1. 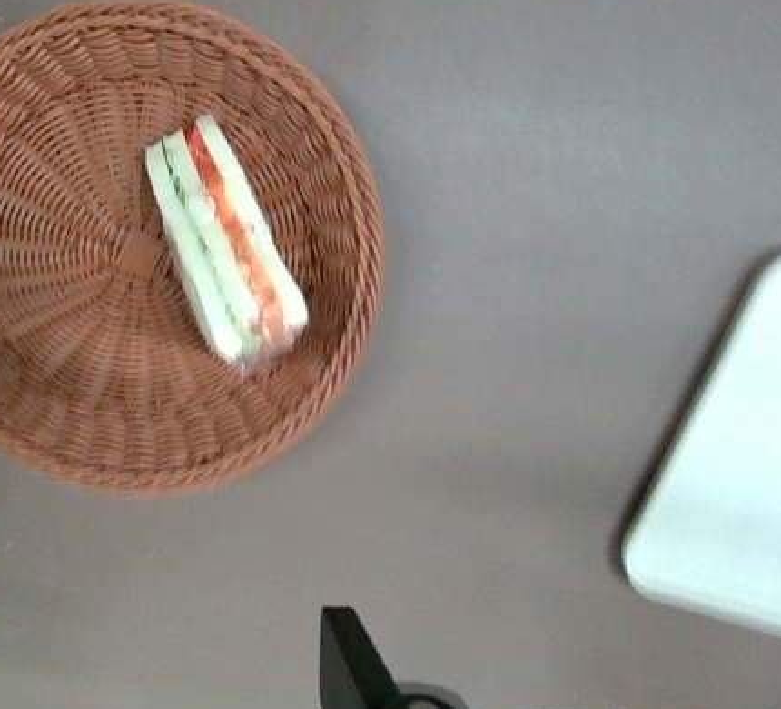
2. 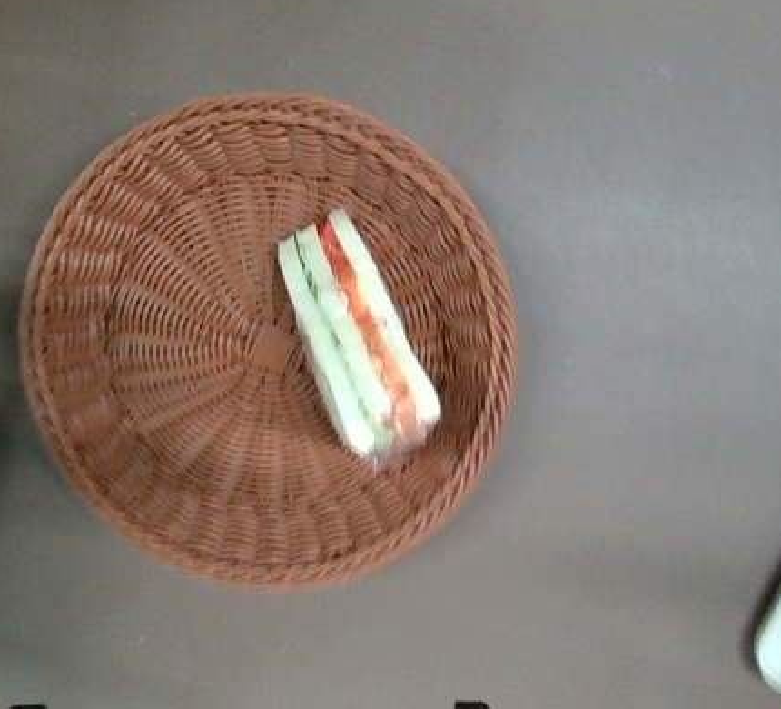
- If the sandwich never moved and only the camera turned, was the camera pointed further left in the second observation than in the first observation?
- Yes.
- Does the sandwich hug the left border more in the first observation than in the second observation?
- Yes.
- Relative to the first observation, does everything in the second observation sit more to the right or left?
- Right.
